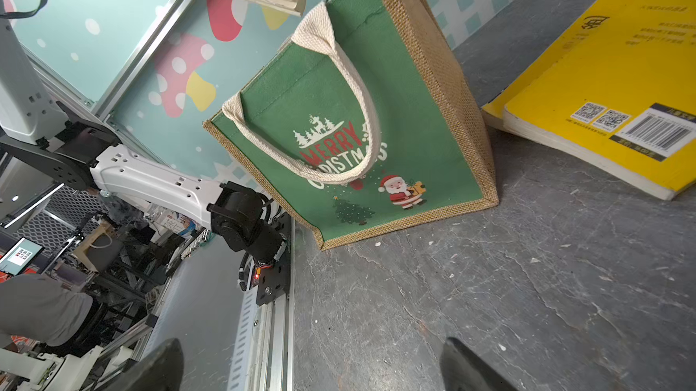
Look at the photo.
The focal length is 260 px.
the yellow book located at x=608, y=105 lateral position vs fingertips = Right by 25.1 centimetres.
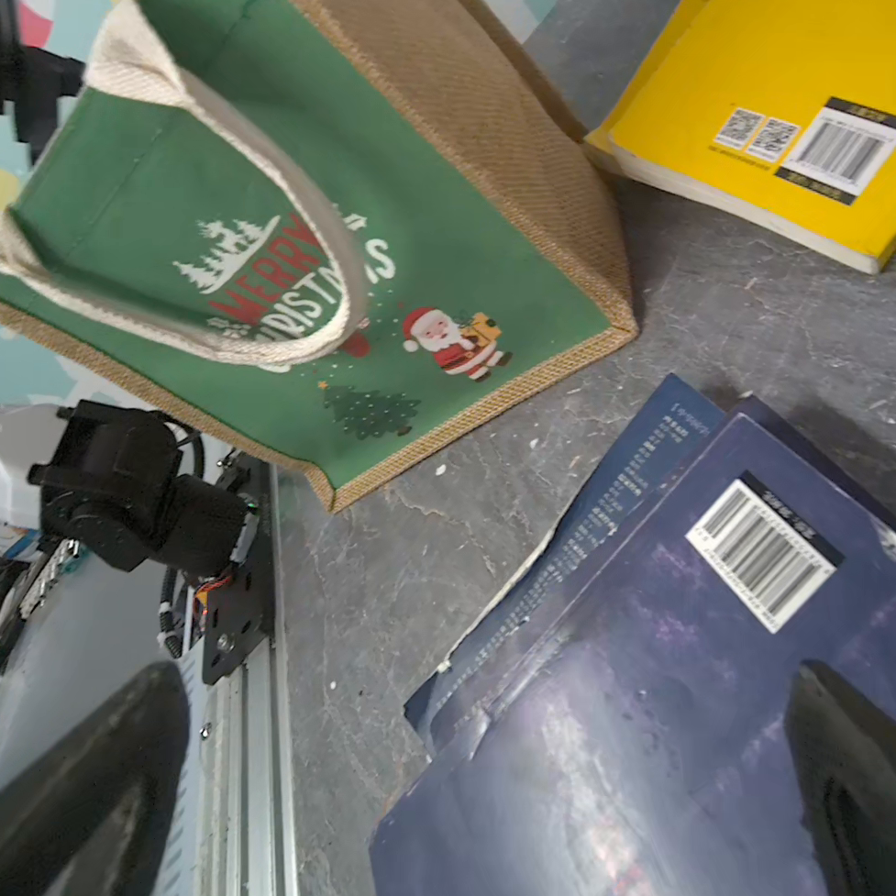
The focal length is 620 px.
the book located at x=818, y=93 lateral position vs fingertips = Right by 13.9 centimetres.
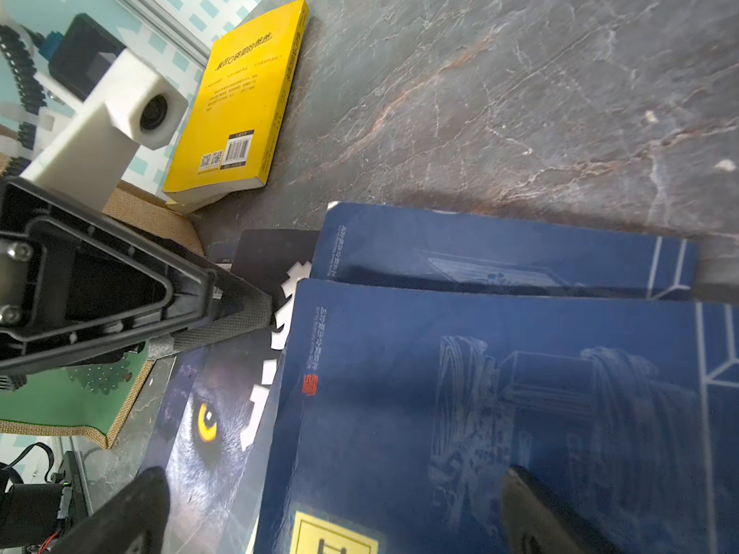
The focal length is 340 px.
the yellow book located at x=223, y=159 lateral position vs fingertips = Left by 11.8 centimetres.
